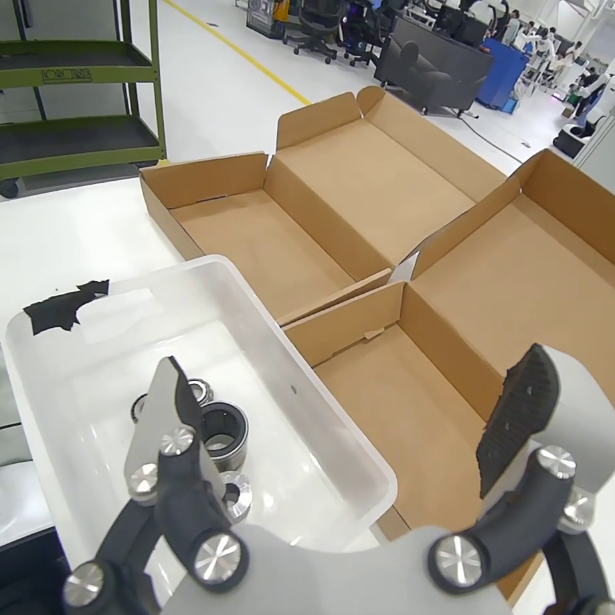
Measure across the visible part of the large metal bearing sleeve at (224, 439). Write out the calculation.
Physical size ≈ 5.8 cm
Endpoints: (224, 402), (224, 470)
Size in the image = 470 - 402 = 68 px
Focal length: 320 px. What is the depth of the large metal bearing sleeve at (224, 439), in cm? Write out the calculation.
Distance = focal length · physical size / size in the image = 320 · 5.8 / 68 = 27.3 cm
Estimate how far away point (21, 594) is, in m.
0.391
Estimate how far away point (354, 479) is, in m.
0.295
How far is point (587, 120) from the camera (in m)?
3.205
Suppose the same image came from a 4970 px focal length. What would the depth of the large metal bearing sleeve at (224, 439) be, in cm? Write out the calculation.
Distance = focal length · physical size / size in the image = 4970 · 5.8 / 68 = 423.9 cm
